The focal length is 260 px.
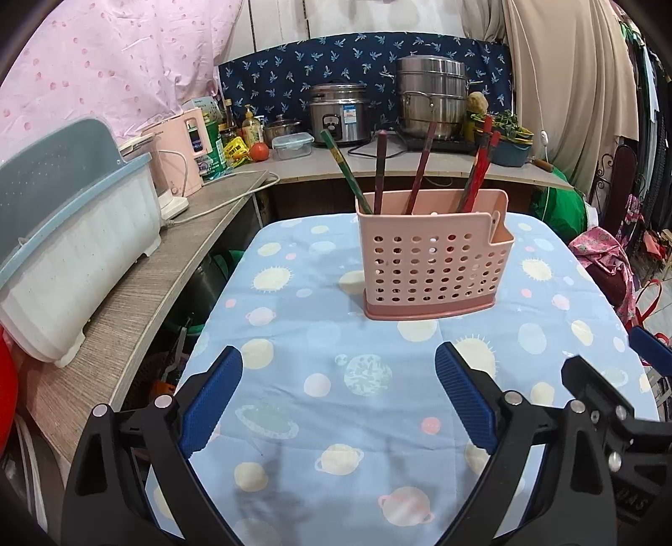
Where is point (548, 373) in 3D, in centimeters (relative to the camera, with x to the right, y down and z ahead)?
(25.0, 11.9, 21.0)

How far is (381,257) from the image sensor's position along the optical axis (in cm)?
26.5

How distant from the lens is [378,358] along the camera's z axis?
0.277 meters

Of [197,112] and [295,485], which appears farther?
[197,112]

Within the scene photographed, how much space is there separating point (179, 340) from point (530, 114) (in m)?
1.564

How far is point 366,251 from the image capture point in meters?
0.265

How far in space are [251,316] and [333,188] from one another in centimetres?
59.2

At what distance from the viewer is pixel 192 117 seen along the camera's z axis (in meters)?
0.541

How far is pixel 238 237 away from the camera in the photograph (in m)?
0.781

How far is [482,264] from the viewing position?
26.1 centimetres

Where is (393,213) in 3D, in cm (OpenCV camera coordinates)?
(6.6, -6.9, 29.1)

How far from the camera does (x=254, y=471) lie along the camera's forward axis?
7.28 inches

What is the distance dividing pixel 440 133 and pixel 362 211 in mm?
734

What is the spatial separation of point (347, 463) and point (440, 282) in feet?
0.706

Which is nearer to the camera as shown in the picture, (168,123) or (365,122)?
(168,123)

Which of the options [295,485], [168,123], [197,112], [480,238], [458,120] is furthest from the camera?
[458,120]

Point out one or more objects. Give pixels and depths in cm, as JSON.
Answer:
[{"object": "tablecloth", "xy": [293, 420], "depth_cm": 22.9}, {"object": "side counter", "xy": [139, 311], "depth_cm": 28.1}]

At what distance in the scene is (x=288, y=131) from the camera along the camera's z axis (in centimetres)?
99.0
